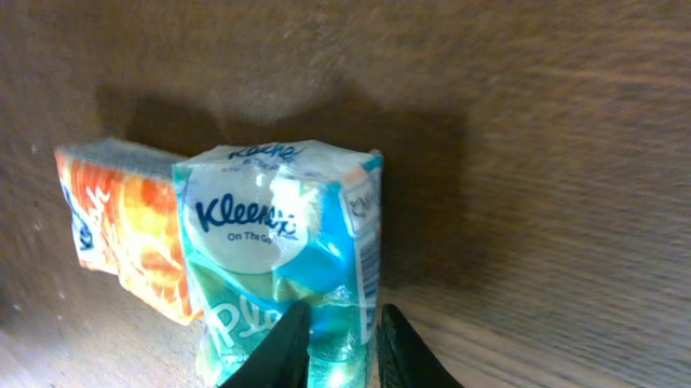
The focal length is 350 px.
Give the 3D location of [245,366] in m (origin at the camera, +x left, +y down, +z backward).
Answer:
(0.017, 0.031, -0.061)

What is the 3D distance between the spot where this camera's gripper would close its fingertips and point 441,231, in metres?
0.037

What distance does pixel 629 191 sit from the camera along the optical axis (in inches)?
2.93

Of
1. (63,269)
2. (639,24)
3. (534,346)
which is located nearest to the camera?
(639,24)

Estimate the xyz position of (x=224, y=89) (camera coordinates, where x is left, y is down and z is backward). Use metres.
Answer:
(0.042, -0.037, -0.124)

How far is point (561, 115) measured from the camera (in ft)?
0.253

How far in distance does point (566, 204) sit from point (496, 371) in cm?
5.2

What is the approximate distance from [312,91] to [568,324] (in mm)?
94

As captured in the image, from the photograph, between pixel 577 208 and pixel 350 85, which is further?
pixel 350 85

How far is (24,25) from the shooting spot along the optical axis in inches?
7.17

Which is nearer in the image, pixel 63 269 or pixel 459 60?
pixel 459 60

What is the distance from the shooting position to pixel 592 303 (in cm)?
8.3

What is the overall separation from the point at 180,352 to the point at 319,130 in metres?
0.148

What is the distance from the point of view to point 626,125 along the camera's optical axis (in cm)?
7.2

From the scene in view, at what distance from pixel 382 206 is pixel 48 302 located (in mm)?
292

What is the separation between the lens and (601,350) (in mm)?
84

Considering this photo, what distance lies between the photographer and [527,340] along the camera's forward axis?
0.303ft

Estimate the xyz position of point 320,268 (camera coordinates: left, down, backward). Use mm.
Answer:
(5, 18, -81)

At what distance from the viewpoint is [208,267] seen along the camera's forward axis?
8.8 cm

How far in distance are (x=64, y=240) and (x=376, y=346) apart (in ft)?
0.731

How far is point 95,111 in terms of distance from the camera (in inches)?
6.62

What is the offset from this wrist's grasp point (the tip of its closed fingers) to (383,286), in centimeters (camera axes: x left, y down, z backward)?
(-1.3, -0.5, -1.6)

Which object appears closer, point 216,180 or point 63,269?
point 216,180

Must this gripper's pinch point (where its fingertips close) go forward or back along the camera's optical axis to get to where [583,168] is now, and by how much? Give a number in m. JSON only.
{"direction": "back", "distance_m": 0.017}

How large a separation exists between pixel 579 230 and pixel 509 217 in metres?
0.015

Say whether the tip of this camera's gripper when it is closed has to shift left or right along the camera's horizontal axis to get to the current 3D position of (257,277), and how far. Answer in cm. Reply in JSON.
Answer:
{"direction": "left", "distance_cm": 2.0}

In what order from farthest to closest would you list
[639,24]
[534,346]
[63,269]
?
[63,269] > [534,346] > [639,24]
